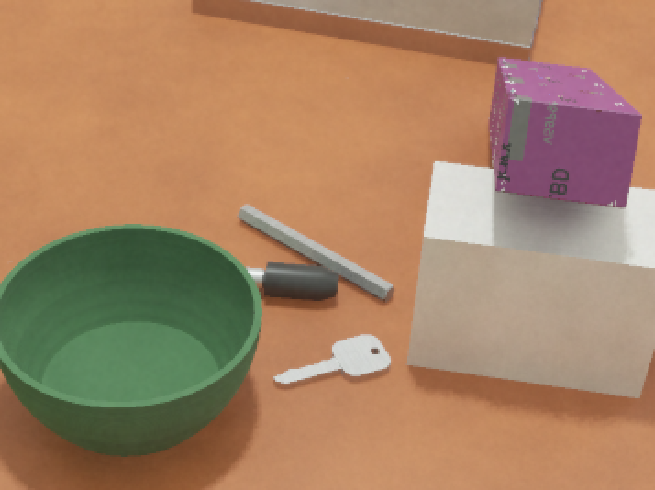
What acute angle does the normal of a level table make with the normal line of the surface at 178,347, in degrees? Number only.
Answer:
0
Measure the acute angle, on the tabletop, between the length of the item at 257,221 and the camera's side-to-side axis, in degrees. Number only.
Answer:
39
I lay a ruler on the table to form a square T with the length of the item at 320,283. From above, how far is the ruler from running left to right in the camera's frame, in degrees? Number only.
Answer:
89
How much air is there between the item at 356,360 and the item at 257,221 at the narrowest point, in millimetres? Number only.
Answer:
23
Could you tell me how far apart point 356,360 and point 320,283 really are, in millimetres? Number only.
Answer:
39
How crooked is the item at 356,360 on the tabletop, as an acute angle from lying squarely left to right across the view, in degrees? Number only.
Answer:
24
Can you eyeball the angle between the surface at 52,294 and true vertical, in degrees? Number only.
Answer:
18
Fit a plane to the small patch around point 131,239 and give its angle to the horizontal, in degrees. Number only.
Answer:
85
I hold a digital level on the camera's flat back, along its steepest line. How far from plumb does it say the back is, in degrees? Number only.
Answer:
40
